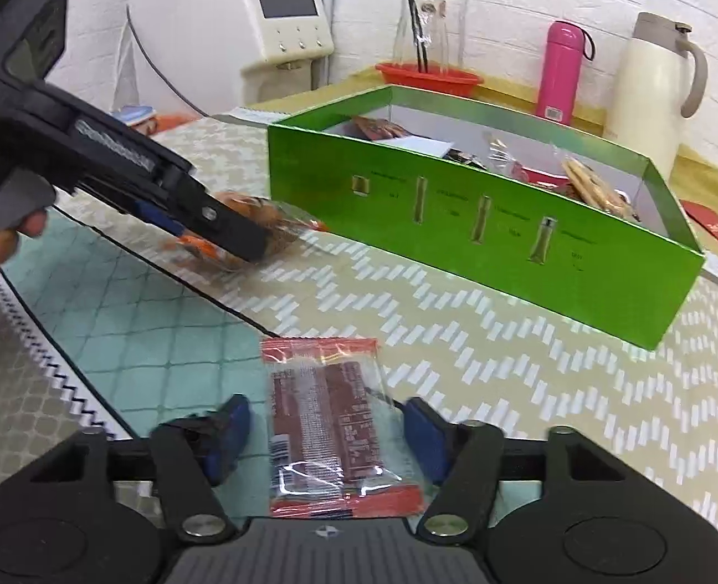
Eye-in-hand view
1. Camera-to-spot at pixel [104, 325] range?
0.194 m
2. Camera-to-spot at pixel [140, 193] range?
0.135 m
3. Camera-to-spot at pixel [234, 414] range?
0.115 m
